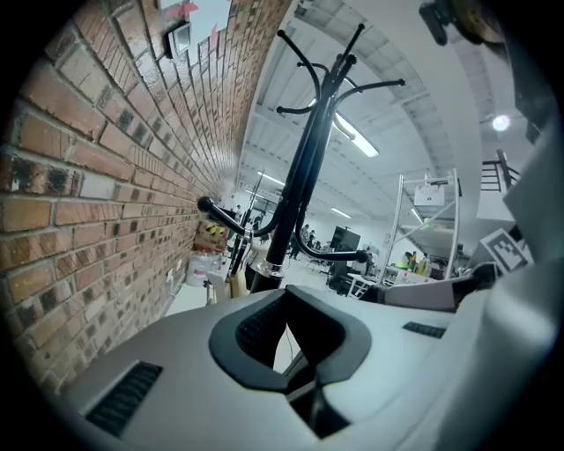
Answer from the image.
<question>Does this frame include the rack? True or false?</question>
<answer>True.</answer>
